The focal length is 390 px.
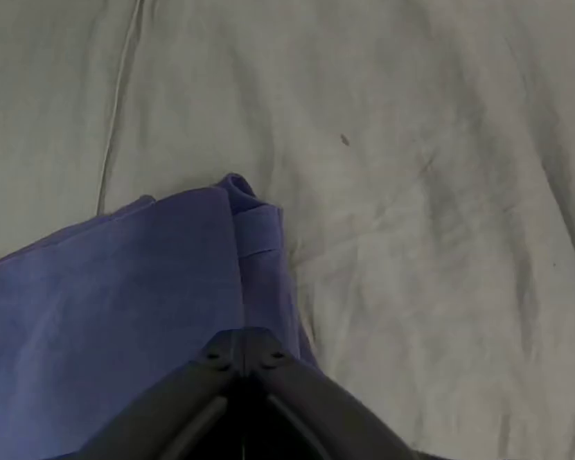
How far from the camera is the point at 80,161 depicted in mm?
218

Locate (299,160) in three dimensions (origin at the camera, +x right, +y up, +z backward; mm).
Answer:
(6, 32, -183)

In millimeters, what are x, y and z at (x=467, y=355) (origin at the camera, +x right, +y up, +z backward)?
(68, -49, -138)

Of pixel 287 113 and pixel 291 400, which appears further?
pixel 287 113

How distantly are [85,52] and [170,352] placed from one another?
0.823 feet

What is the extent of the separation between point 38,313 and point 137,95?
0.473ft

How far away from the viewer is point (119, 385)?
0.475 ft

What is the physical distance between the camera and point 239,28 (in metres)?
0.23

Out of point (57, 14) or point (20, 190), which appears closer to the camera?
point (20, 190)

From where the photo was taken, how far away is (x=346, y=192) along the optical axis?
17.3cm

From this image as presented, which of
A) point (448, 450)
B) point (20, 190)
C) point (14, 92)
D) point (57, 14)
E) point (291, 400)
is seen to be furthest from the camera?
point (57, 14)

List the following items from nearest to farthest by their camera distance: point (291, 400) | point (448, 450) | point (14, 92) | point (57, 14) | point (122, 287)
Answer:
point (291, 400), point (448, 450), point (122, 287), point (14, 92), point (57, 14)

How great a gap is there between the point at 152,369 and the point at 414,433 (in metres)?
0.10

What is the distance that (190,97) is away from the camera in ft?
0.70

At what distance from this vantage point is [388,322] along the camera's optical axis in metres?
0.15

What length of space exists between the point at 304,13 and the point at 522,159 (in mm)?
153

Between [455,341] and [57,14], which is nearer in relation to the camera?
[455,341]

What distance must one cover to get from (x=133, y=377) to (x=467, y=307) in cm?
13.3

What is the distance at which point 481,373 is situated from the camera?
13.4cm

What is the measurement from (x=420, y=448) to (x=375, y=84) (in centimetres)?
16.6

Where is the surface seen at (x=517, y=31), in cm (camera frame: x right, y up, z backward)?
(13.4, 10.5, -18.1)

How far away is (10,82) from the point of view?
0.932 feet

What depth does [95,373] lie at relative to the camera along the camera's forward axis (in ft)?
0.49
